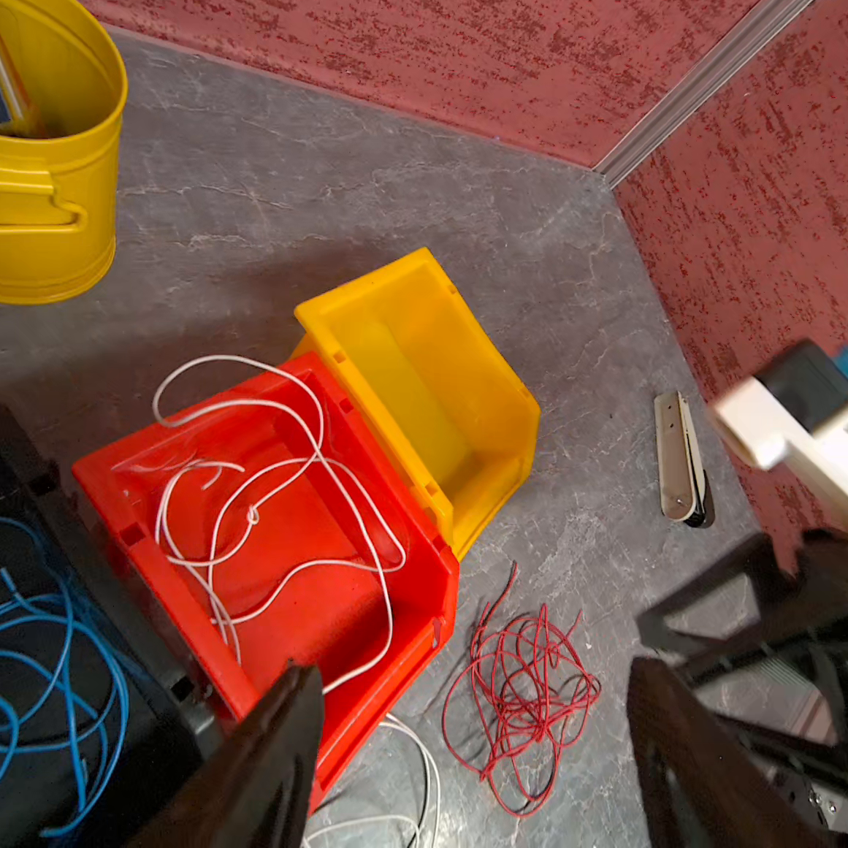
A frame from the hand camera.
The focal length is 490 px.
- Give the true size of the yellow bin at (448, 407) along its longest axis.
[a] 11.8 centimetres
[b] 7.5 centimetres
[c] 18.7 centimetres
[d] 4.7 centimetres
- [c]
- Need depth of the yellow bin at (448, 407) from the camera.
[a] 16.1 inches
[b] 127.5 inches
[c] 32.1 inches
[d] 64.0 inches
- [a]
